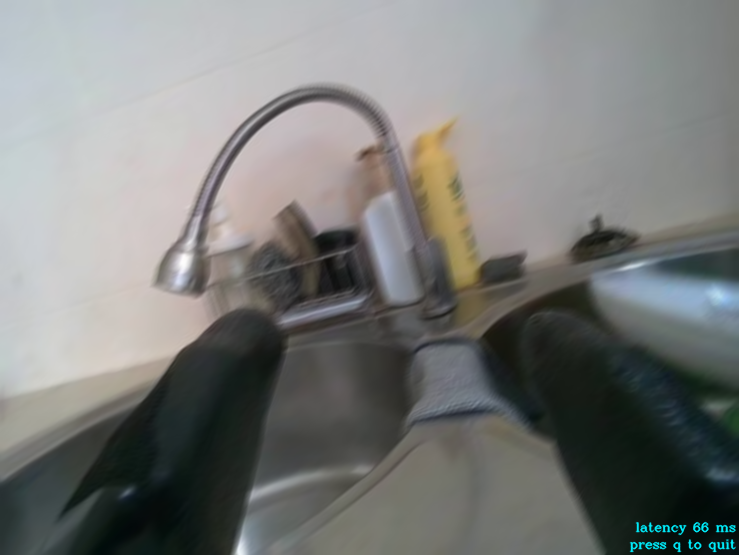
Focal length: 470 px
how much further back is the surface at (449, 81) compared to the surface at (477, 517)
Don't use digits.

Thirty-eight centimetres

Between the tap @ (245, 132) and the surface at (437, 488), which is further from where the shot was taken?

The tap @ (245, 132)

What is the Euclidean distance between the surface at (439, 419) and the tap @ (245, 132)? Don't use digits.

Thirty-one centimetres

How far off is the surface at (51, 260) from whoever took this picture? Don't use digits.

Sixty-nine centimetres

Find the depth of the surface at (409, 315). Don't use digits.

Fifty-three centimetres

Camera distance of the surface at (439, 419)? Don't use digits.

Twenty-eight centimetres

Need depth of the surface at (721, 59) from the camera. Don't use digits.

Fifty-three centimetres

